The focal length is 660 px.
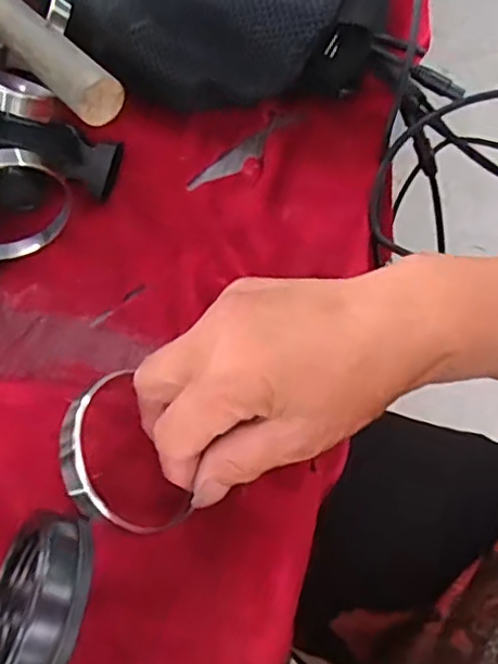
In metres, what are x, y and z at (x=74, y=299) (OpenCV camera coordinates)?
(-0.099, -0.018, 0.370)

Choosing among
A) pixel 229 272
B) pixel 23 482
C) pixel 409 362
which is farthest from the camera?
pixel 229 272

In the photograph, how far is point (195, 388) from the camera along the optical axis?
26.3 centimetres

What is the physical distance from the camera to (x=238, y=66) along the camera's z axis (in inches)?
15.32

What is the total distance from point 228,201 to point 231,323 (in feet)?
0.480

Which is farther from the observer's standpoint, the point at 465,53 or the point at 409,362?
the point at 465,53

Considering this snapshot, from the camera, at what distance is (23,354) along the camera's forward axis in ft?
1.162

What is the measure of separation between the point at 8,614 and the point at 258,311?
6.24 inches

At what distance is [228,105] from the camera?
16.23 inches

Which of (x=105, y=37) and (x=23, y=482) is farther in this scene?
(x=105, y=37)

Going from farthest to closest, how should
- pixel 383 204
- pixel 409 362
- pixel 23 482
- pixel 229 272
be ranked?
pixel 383 204
pixel 229 272
pixel 23 482
pixel 409 362

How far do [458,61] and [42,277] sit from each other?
1.572m

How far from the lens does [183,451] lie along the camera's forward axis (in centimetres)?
27.1

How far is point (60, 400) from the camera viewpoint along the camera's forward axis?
0.333 m

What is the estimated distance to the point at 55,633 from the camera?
0.248 metres

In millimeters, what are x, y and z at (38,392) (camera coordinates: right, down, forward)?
(-108, 31, 337)

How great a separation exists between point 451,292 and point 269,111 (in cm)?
20.3

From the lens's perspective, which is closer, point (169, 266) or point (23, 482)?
point (23, 482)

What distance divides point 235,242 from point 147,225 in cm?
5.7

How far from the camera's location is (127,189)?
15.73 inches

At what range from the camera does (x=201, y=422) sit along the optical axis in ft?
0.861

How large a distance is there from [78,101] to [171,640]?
10.60 inches

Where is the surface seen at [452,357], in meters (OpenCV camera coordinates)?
(0.081, 0.010, 0.266)
